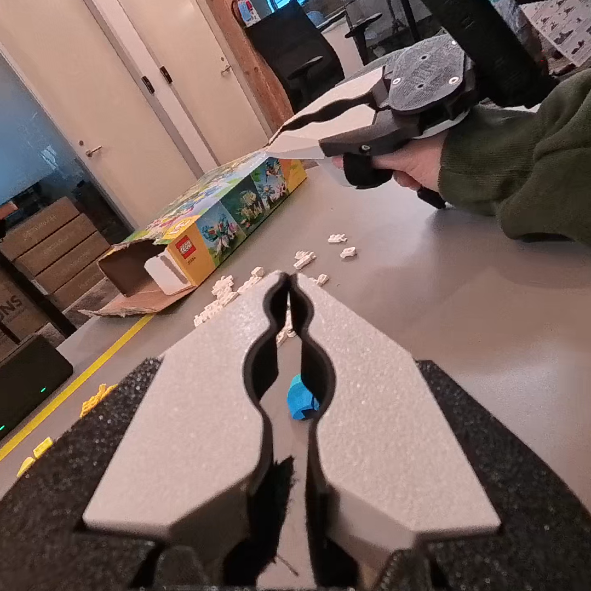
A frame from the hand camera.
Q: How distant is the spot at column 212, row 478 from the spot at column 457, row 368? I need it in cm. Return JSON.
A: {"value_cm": 18.5}
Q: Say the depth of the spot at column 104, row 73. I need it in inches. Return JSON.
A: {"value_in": 158.3}
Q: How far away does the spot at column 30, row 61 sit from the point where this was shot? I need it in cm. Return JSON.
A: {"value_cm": 361.5}
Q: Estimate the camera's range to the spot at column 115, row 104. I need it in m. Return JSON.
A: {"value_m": 4.085}
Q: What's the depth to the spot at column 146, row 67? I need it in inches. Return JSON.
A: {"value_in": 166.6}
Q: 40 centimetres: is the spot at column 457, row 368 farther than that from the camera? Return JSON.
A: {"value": false}
